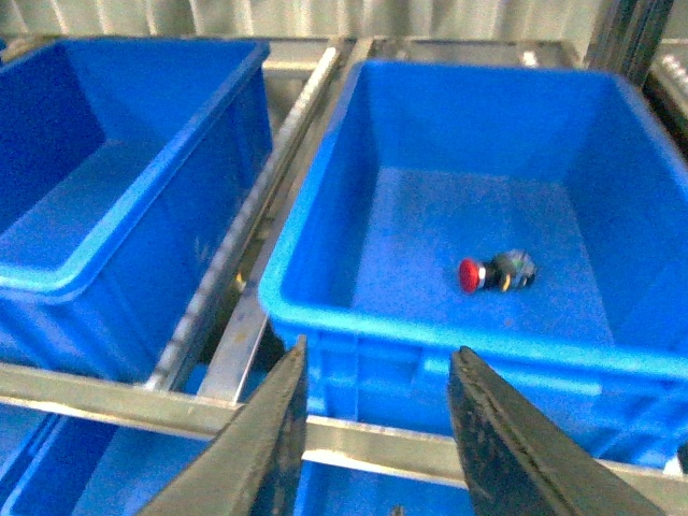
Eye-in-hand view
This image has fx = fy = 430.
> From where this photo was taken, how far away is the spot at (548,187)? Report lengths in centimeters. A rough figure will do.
I'd estimate 65 centimeters.
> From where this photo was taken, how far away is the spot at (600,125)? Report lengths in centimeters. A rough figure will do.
I'd estimate 55 centimeters.
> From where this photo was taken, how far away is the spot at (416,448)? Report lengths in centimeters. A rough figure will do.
I'd estimate 33 centimeters.
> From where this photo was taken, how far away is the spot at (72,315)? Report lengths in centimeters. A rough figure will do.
I'd estimate 34 centimeters.
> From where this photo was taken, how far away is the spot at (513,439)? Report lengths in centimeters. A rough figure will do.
I'd estimate 7 centimeters.
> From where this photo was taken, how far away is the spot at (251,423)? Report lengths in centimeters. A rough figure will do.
I'd estimate 7 centimeters.
